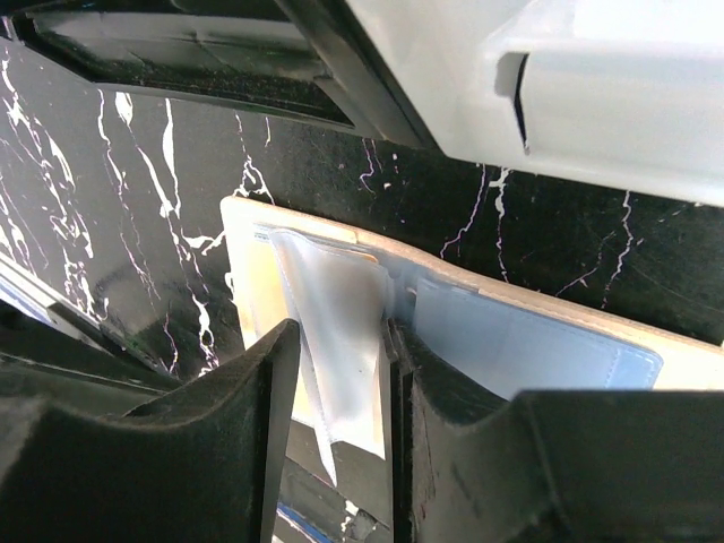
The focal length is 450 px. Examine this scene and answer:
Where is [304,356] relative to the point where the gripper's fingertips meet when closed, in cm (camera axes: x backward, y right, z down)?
(-3.1, -1.5, 1.6)

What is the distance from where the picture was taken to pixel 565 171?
6.7 centimetres

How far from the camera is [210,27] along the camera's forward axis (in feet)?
0.261

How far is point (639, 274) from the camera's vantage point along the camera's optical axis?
10.1cm

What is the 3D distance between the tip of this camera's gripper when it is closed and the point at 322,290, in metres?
0.015

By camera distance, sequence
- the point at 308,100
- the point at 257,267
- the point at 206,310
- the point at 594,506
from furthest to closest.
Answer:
1. the point at 206,310
2. the point at 257,267
3. the point at 308,100
4. the point at 594,506

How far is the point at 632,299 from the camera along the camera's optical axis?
0.105 metres

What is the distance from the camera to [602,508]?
0.029 m

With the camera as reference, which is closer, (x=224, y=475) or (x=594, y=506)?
(x=594, y=506)

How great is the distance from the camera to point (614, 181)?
0.213 ft

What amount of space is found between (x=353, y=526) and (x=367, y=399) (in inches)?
5.23

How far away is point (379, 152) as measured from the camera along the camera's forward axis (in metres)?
0.124

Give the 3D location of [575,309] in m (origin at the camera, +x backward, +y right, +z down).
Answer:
(-0.111, 0.053, 0.008)

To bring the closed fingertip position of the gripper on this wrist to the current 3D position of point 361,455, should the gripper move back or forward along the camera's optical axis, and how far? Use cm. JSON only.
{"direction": "forward", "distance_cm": 6.1}

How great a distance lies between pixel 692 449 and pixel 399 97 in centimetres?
5.3

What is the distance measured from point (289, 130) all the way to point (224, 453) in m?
0.102

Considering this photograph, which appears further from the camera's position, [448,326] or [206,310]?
[206,310]

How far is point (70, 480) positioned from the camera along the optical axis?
3.7 centimetres

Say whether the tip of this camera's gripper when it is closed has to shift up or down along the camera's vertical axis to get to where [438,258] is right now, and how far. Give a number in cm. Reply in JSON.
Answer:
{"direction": "up", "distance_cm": 2.2}

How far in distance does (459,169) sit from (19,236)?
0.371m

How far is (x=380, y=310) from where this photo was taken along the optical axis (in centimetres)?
14.6

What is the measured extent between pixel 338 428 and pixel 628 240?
0.138 meters

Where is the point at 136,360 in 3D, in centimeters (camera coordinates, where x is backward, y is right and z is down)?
(-32.9, -16.8, 6.3)

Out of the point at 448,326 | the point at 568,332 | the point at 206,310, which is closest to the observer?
the point at 568,332

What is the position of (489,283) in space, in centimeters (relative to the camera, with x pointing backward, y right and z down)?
(-12.2, 3.5, 0.2)

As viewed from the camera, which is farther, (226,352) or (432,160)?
(226,352)
